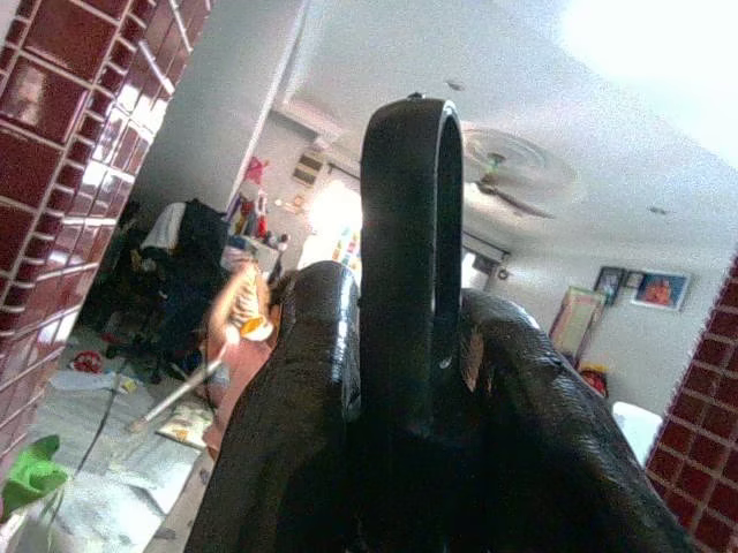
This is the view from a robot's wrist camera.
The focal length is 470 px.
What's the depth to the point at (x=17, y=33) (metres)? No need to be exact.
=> The point at (x=17, y=33) sits about 0.32 metres away.
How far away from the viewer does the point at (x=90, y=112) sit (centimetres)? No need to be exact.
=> I'd estimate 36 centimetres.
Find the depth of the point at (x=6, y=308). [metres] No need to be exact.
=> That's 0.34 metres.
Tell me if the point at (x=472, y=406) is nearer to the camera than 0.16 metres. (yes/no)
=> Yes
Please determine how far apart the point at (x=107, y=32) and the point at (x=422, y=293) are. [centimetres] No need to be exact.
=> My estimate is 39 centimetres.
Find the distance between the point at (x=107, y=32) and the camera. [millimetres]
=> Roughly 348 millimetres from the viewpoint.
